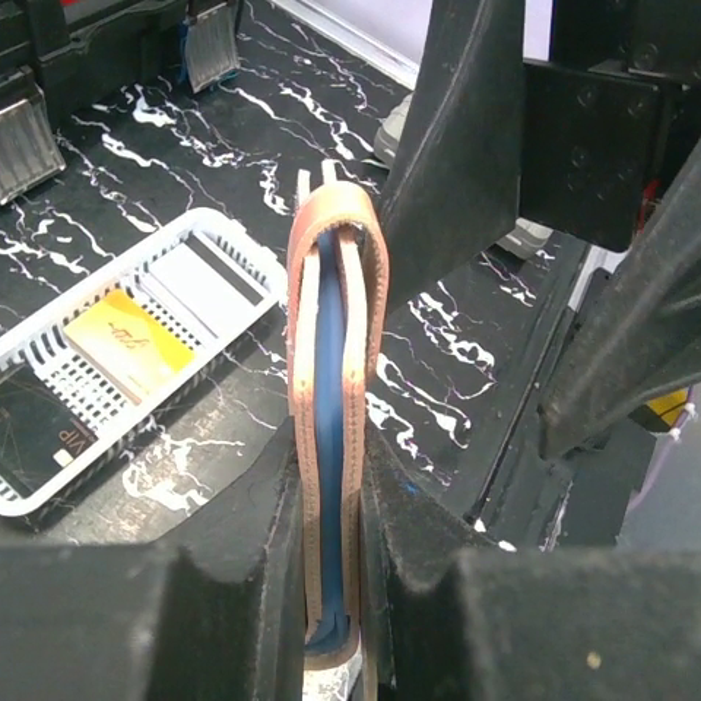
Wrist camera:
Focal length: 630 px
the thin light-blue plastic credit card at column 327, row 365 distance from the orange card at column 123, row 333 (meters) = 0.40
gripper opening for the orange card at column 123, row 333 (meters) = 0.06
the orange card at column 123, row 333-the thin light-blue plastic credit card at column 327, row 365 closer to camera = thin light-blue plastic credit card
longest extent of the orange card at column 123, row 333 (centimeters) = 8
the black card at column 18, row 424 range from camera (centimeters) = 43
